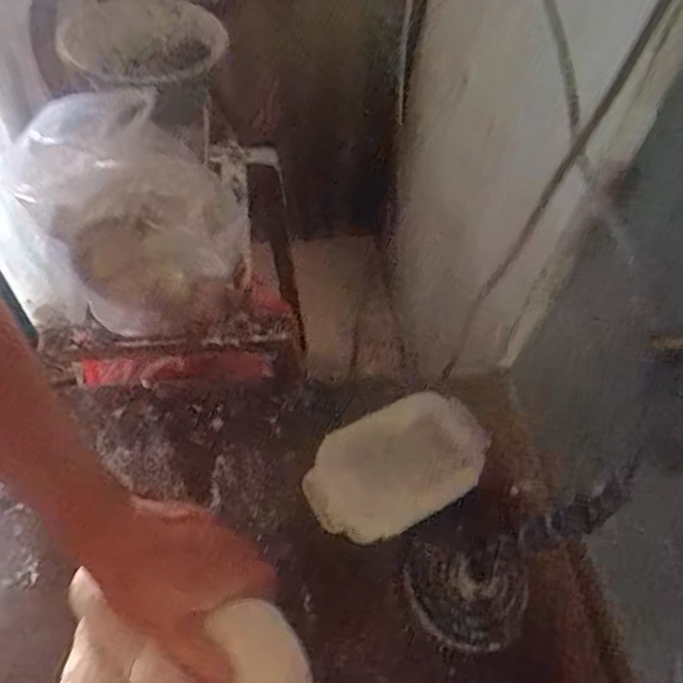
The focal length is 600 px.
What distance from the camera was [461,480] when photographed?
500mm

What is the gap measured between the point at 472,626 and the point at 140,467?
306 millimetres

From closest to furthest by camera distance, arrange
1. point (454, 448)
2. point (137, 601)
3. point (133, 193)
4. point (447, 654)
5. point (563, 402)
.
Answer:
point (137, 601) < point (133, 193) < point (447, 654) < point (454, 448) < point (563, 402)

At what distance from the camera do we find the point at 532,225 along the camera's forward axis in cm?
46.7

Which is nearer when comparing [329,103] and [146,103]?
[146,103]

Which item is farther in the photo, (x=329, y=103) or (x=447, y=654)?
(x=329, y=103)

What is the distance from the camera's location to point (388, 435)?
0.519m

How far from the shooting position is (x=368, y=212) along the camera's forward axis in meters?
0.977

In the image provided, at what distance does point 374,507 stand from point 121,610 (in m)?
0.198

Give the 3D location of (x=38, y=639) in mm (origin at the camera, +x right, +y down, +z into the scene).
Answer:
(-227, 222, 446)

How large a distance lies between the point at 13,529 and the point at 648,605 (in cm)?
48.5

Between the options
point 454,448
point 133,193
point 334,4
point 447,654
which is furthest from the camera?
point 334,4

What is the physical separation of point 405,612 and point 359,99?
680 mm

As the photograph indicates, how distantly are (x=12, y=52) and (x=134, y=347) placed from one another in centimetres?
57.3

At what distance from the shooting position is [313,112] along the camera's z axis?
3.266ft

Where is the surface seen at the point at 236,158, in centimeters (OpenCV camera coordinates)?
(-12.2, -21.1, 69.6)

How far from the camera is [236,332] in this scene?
0.553m

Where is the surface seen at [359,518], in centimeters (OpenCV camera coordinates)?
(1.5, 14.2, 48.3)

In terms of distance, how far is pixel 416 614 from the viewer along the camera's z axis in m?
0.478

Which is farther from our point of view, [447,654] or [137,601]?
[447,654]

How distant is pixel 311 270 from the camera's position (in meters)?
1.128

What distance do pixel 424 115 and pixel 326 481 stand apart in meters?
0.498

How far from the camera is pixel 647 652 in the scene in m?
0.414
